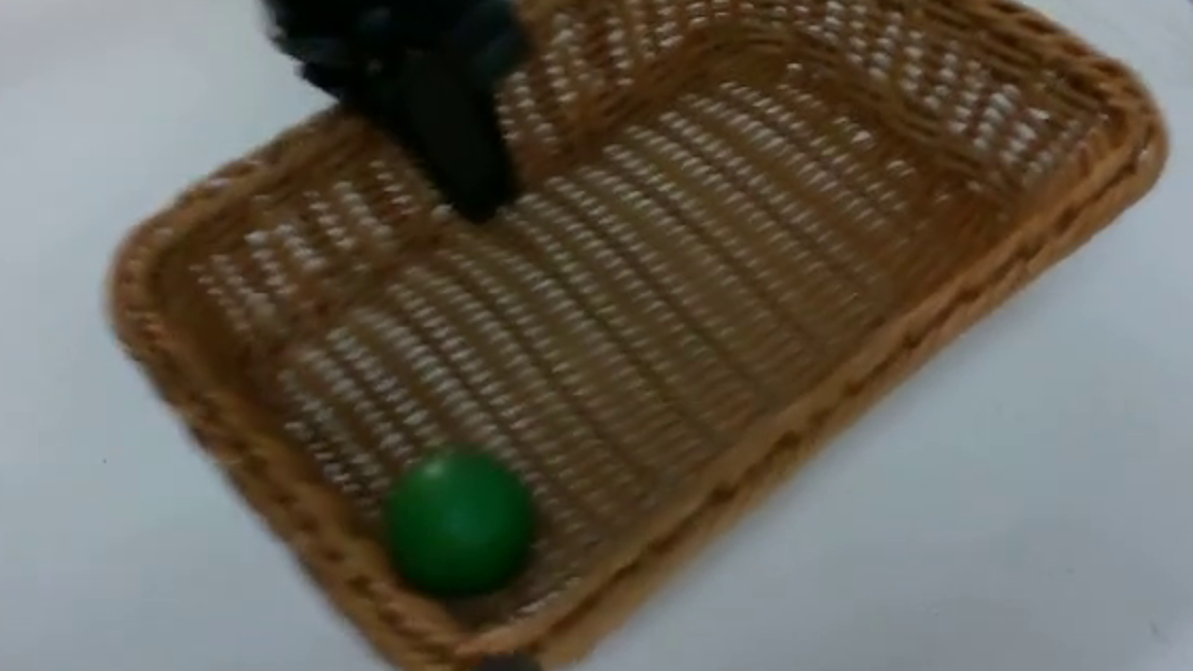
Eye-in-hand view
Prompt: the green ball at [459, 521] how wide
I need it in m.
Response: 0.055 metres

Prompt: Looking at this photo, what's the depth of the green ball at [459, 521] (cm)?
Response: 44.8 centimetres

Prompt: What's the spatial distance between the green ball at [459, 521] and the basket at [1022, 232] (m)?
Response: 0.211 metres

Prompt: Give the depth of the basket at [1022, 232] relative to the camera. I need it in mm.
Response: 430 millimetres

